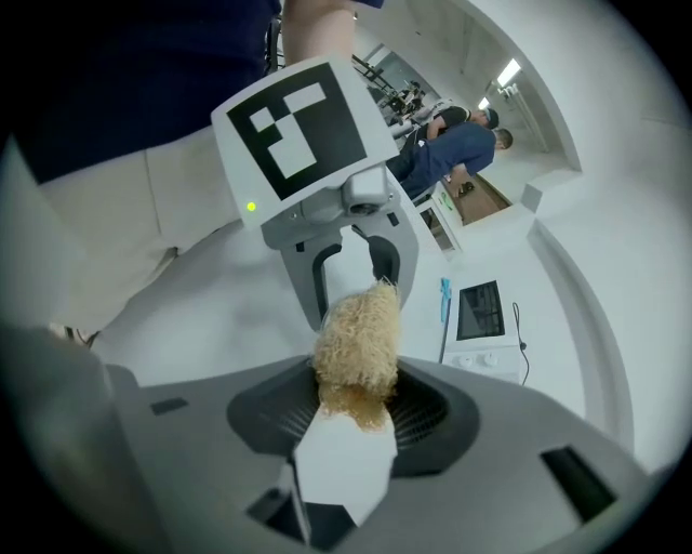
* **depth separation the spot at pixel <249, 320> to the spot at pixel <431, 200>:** 92 cm
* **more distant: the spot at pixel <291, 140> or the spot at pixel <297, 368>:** the spot at pixel <297, 368>
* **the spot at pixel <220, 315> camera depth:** 18 cm
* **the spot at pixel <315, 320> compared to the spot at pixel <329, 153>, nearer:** the spot at pixel <329, 153>
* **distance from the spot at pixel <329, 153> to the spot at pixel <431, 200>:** 133 cm
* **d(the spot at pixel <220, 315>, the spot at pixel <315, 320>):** 14 cm
